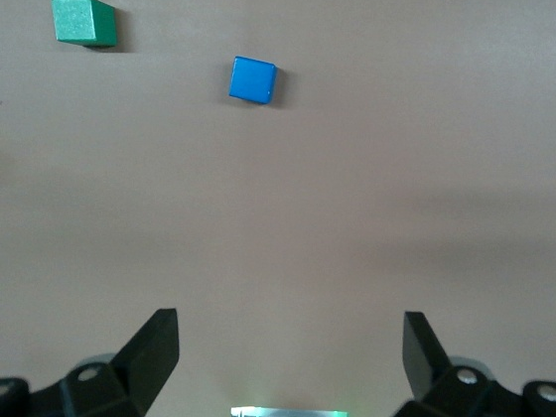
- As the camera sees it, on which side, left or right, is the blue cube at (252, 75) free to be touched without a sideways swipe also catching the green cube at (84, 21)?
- Right.
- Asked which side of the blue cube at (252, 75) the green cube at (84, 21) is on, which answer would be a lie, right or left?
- Right.
